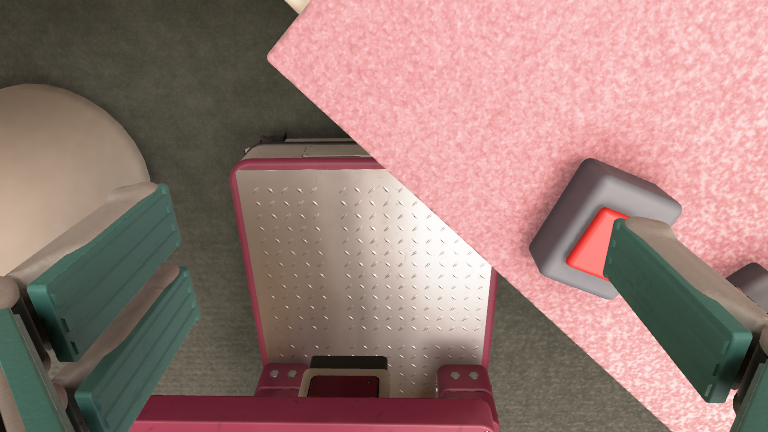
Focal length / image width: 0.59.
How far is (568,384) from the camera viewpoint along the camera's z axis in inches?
55.80

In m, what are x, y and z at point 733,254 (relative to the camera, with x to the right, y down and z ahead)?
(0.254, 0.028, 0.337)

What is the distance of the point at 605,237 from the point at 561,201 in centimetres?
4.1

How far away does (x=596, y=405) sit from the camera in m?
1.45

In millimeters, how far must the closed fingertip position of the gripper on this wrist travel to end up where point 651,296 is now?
65

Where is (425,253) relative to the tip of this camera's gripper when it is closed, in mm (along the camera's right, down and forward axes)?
(82, 67, 813)

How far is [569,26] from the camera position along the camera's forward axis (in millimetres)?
272

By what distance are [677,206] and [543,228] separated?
0.08m

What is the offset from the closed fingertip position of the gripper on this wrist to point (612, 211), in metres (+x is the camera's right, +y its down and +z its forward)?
(0.135, -0.012, 0.148)

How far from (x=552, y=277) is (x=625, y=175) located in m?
0.08

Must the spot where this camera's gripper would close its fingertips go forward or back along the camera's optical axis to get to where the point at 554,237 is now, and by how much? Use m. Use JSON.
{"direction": "forward", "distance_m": 0.176}

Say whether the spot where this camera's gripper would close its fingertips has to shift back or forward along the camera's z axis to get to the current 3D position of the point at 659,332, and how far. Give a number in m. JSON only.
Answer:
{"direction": "back", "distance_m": 0.026}

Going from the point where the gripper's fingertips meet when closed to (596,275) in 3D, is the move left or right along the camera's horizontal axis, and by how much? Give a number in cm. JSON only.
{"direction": "right", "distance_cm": 13.4}

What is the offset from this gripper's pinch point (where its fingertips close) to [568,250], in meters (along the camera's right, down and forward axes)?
(0.117, 0.013, 0.168)

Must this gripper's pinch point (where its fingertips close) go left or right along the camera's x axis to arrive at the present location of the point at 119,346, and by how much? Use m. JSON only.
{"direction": "left", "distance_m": 0.063}

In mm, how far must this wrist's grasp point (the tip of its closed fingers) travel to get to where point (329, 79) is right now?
188

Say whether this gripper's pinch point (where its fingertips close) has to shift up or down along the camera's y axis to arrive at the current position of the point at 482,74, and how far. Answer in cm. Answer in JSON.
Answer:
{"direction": "up", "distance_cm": 9.7}

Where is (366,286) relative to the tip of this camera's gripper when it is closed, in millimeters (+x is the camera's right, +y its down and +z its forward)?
(-40, 140, 854)

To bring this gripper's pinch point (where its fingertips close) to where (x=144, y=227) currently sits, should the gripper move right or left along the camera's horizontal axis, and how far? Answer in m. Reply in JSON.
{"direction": "left", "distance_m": 0.061}

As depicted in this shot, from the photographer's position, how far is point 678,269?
10.3 cm
